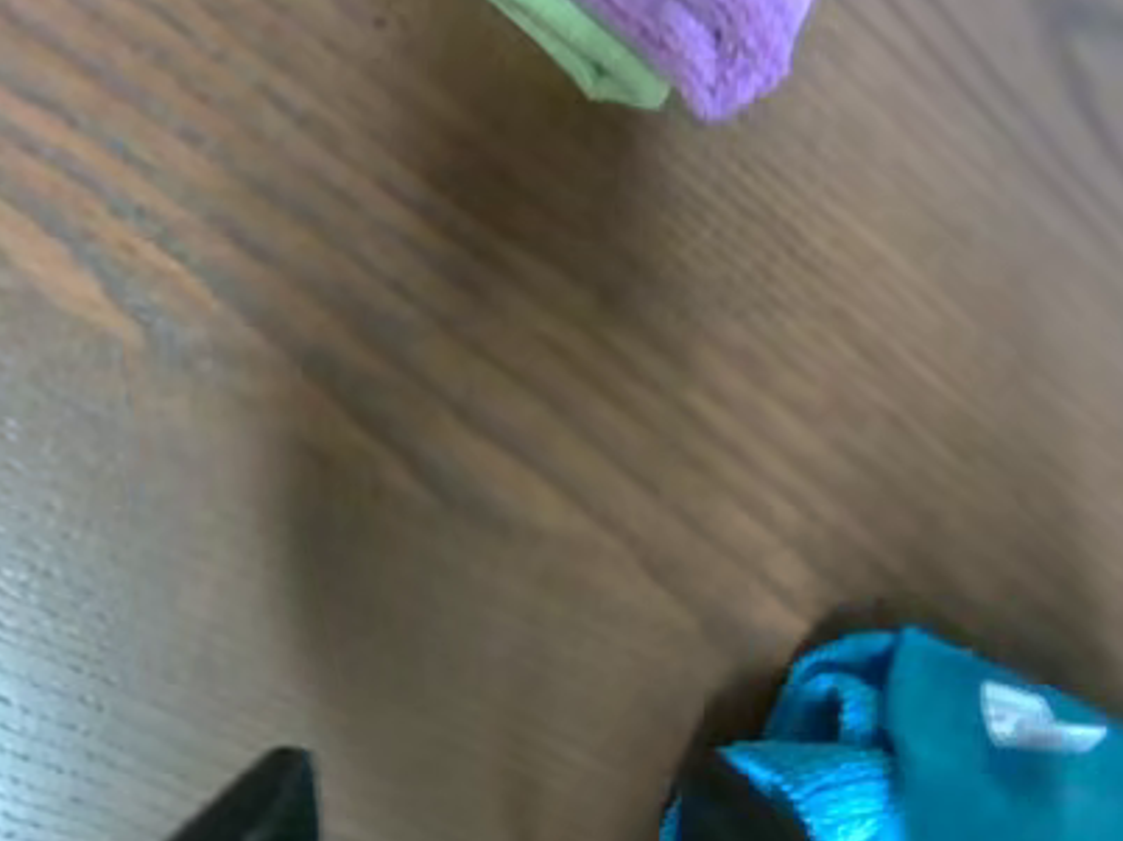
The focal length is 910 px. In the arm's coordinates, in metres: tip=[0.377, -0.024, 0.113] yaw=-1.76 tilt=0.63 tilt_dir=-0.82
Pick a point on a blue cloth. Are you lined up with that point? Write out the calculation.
Blue cloth: pixel (1012, 820)
Where the gripper would land if lowered straight down: (271, 640)
Error right in the image ≈ 0.187 m
Error up in the image ≈ -0.051 m
Image right, in the arm's axes = (cos(yaw), sin(yaw)) = (cos(-1.76), sin(-1.76)) = (-0.188, -0.982)
Image up, in the arm's axes = (-sin(yaw), cos(yaw)) = (0.982, -0.188)
Move = error right × image right + error up × image up = 0.187 × (-0.188, -0.982) + (-0.051) × (0.982, -0.188) = (-0.085, -0.174) m
New position = tip + move = (0.377, -0.024) + (-0.085, -0.174) = (0.292, -0.198) m
Length of the move = √((-0.085)² + (-0.174)²) = 0.194 m
Lined up (within 0.02 m)? 0.194 ≥ 0.02, so no
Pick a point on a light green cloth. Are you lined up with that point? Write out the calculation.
Light green cloth: pixel (576, 40)
Where the gripper would land if lowered straight down: (271, 640)
Error right in the image ≈ 0.065 m
Error up in the image ≈ 0.144 m
Image right, in the arm's axes = (cos(yaw), sin(yaw)) = (cos(-1.76), sin(-1.76)) = (-0.188, -0.982)
Image up, in the arm's axes = (-sin(yaw), cos(yaw)) = (0.982, -0.188)
Move = error right × image right + error up × image up = 0.065 × (-0.188, -0.982) + 0.144 × (0.982, -0.188) = (0.129, -0.091) m
New position = tip + move = (0.377, -0.024) + (0.129, -0.091) = (0.506, -0.115) m
Length of the move = √(0.129² + (-0.091)²) = 0.158 m
Lined up (within 0.02 m)? 0.158 ≥ 0.02, so no
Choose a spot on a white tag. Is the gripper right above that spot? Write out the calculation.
White tag: pixel (1023, 727)
Where the gripper would land if lowered straight down: (271, 640)
Error right in the image ≈ 0.199 m
Error up in the image ≈ -0.028 m
Image right, in the arm's axes = (cos(yaw), sin(yaw)) = (cos(-1.76), sin(-1.76)) = (-0.188, -0.982)
Image up, in the arm's axes = (-sin(yaw), cos(yaw)) = (0.982, -0.188)
Move = error right × image right + error up × image up = 0.199 × (-0.188, -0.982) + (-0.028) × (0.982, -0.188) = (-0.065, -0.190) m
New position = tip + move = (0.377, -0.024) + (-0.065, -0.190) = (0.312, -0.214) m
Length of the move = √((-0.065)² + (-0.190)²) = 0.201 m
Lined up (within 0.02 m)? 0.201 ≥ 0.02, so no
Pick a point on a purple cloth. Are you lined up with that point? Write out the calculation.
Purple cloth: pixel (708, 20)
Where the gripper would land if lowered straight down: (271, 640)
Error right in the image ≈ 0.083 m
Error up in the image ≈ 0.139 m
Image right, in the arm's axes = (cos(yaw), sin(yaw)) = (cos(-1.76), sin(-1.76)) = (-0.188, -0.982)
Image up, in the arm's axes = (-sin(yaw), cos(yaw)) = (0.982, -0.188)
Move = error right × image right + error up × image up = 0.083 × (-0.188, -0.982) + 0.139 × (0.982, -0.188) = (0.121, -0.108) m
New position = tip + move = (0.377, -0.024) + (0.121, -0.108) = (0.498, -0.132) m
Length of the move = √(0.121² + (-0.108)²) = 0.162 m
Lined up (within 0.02 m)? 0.162 ≥ 0.02, so no
